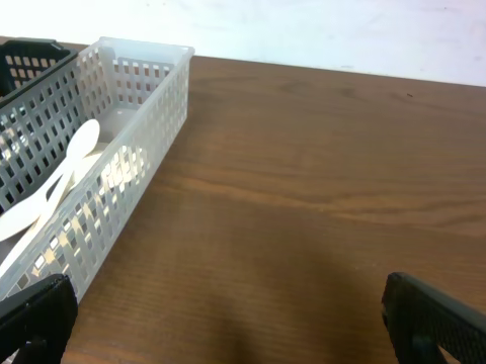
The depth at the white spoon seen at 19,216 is 28.3 centimetres.
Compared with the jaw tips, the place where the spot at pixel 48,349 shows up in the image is lower.
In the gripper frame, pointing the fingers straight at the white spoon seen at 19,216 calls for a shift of 17.7 centimetres left and 7.5 centimetres down.
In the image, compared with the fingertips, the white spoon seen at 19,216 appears higher.
